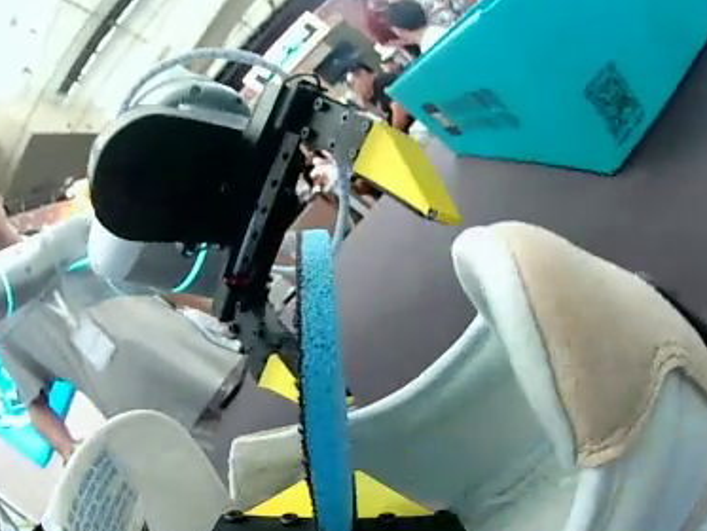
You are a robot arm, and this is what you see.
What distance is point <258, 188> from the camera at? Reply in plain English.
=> Its depth is about 191 mm.
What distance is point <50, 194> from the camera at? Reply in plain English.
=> Its depth is about 4624 mm.
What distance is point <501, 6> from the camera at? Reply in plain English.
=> Its depth is about 196 mm.
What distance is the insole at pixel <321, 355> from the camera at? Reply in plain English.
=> Its depth is about 77 mm.
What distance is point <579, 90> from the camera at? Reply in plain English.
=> Its depth is about 213 mm.
